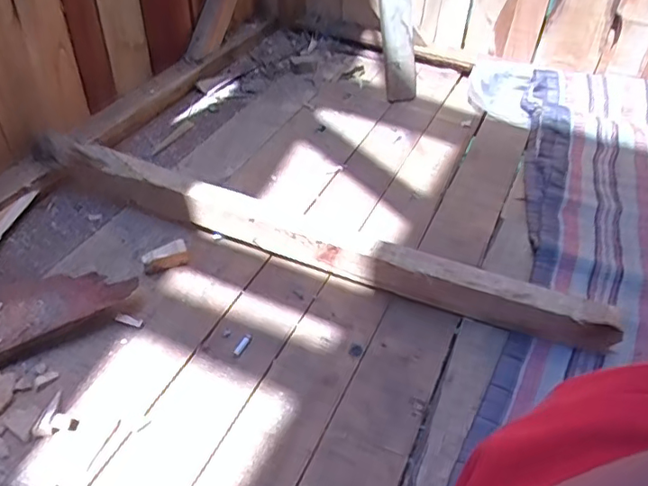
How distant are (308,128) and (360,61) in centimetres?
27.2

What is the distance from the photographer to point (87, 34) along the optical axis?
884 mm

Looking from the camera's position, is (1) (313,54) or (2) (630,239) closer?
(2) (630,239)

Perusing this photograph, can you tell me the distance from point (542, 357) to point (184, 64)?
2.698 feet

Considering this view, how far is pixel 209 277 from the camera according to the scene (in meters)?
0.723

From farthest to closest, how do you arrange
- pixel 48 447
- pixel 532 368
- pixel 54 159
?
pixel 54 159
pixel 532 368
pixel 48 447

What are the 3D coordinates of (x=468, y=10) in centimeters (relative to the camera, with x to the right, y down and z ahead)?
(25.9, -41.9, 100.9)

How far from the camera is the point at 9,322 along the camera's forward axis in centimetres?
63.1

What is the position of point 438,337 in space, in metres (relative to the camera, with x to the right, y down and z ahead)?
(0.136, 0.112, 0.667)

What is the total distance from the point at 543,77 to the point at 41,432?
3.376 ft

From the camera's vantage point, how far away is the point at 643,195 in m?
0.862

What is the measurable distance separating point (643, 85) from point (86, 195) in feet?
3.282

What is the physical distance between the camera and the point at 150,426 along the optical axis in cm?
57.2

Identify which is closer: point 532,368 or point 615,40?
point 532,368

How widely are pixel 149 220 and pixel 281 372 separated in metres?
0.319

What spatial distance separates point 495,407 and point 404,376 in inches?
3.90

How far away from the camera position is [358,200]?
84.2cm

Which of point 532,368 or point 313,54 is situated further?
point 313,54

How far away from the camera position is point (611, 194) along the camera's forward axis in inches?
33.34

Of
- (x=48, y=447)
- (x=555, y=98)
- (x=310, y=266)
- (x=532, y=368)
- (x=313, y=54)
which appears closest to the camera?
(x=48, y=447)

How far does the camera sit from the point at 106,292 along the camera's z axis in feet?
2.168

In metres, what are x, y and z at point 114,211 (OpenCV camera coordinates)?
(-0.307, -0.045, 0.821)

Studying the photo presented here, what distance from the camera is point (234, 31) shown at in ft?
3.851
